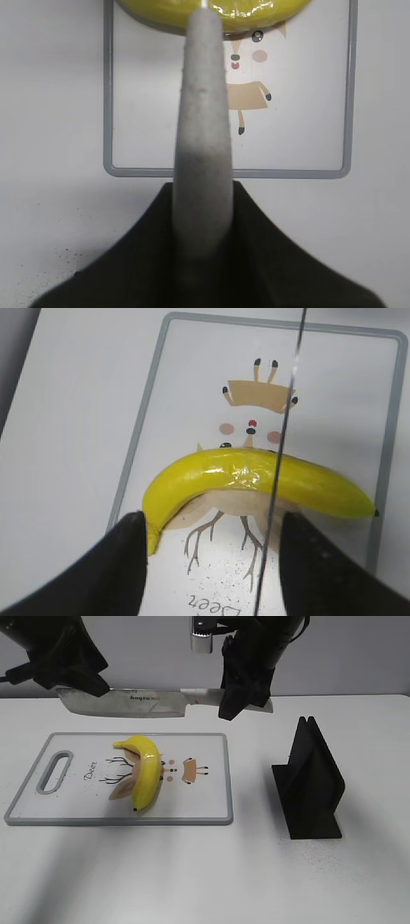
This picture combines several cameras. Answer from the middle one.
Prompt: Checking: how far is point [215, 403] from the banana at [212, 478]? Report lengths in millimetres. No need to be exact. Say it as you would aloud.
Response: Seventy-nine millimetres.

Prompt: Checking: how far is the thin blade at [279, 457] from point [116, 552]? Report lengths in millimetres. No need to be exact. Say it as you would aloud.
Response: Two hundred twenty-five millimetres.

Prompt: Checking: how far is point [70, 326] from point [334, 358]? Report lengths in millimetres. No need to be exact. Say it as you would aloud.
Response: Two hundred sixty-six millimetres.

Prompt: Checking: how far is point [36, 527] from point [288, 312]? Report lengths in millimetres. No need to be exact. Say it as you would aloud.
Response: Three hundred eight millimetres.

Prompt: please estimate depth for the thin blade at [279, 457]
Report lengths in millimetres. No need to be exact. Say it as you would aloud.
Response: Three hundred one millimetres.

